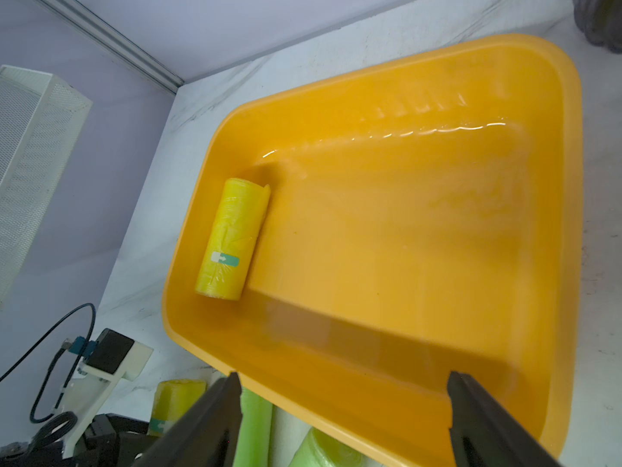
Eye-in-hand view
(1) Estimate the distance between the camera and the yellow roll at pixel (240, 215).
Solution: 0.336 m
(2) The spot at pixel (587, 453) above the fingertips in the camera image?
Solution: No
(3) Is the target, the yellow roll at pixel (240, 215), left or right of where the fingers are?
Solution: Left
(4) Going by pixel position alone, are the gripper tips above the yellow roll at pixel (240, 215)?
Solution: No
